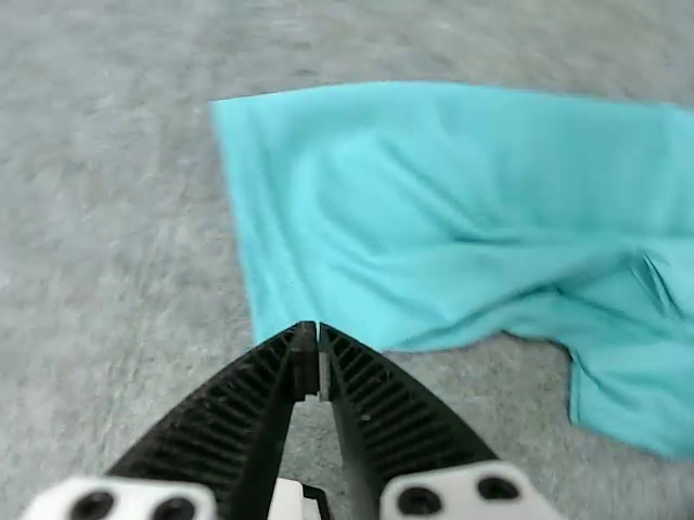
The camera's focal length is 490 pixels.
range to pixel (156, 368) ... 27 cm
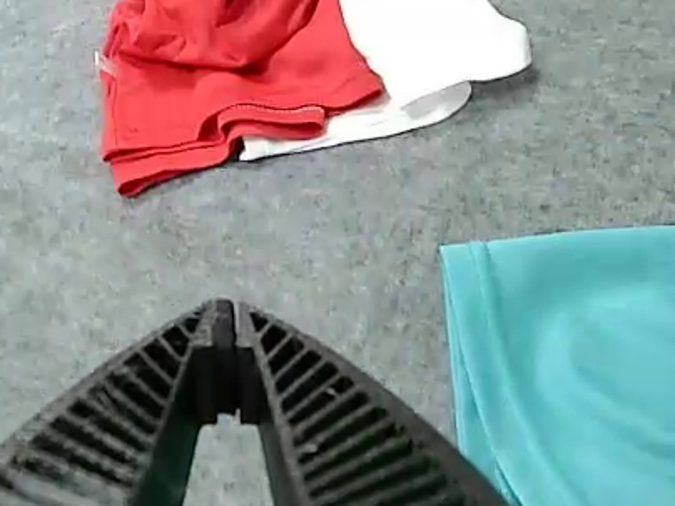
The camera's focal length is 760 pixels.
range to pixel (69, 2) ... 57 cm
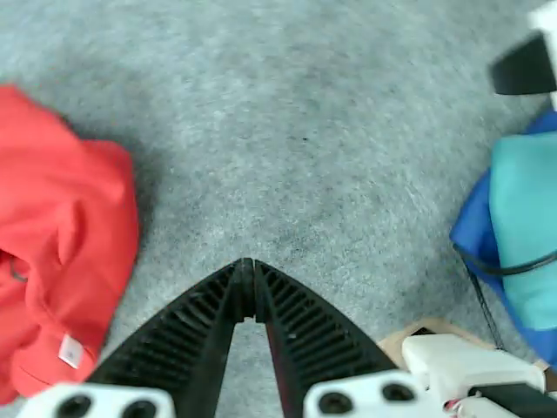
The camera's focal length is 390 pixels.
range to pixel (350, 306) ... 31 cm
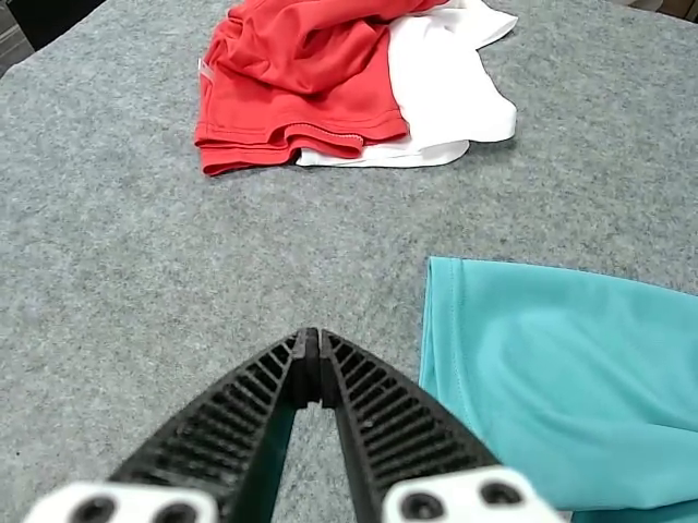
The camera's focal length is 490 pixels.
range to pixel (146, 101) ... 43 cm
